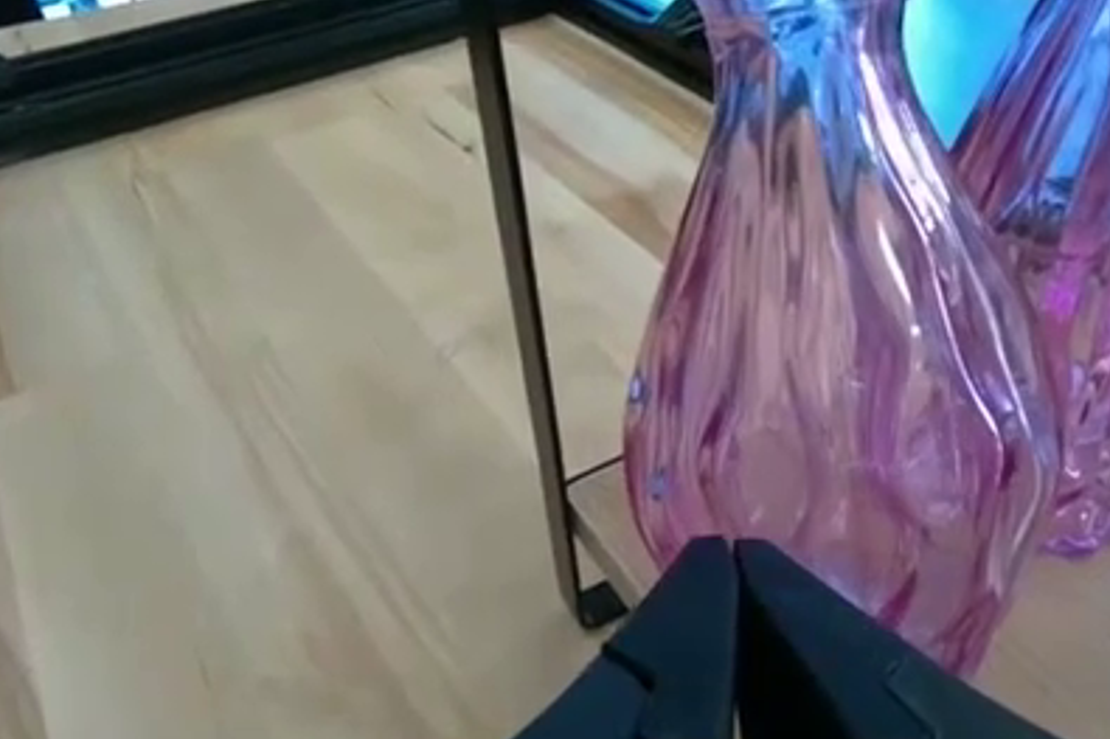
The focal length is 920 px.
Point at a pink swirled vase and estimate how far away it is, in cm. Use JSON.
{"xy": [838, 431], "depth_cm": 11.3}
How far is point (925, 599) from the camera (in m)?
0.118
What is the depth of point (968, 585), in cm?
11.9
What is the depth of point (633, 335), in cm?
30.8
